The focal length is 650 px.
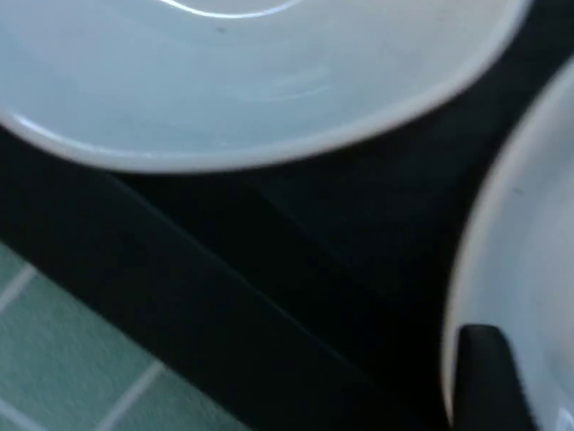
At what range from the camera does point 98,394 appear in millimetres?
167

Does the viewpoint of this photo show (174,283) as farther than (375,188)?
No

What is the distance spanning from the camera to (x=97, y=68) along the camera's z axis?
0.425ft

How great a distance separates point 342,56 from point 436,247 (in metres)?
0.056

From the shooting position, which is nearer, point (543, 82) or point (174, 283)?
point (174, 283)

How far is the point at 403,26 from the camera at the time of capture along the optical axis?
13.1 cm

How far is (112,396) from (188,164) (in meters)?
0.076

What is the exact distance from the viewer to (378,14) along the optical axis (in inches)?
5.32

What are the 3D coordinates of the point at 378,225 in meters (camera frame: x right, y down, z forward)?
(0.023, 0.003, 0.160)

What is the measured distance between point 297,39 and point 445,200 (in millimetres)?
54

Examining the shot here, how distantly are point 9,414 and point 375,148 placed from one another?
0.110m

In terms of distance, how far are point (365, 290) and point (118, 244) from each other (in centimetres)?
6.2

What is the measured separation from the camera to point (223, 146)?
0.122m

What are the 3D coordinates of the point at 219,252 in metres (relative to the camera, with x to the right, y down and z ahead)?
(-0.014, 0.008, 0.135)

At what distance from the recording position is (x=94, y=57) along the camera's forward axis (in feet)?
0.429

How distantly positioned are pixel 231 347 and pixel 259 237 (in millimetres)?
29

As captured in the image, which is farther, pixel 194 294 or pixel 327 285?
pixel 327 285

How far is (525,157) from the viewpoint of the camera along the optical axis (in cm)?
13.6

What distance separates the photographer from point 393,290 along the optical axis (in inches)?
6.40

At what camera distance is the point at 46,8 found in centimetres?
13.2

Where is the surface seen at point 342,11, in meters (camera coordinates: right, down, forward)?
(0.012, -0.044, 0.140)
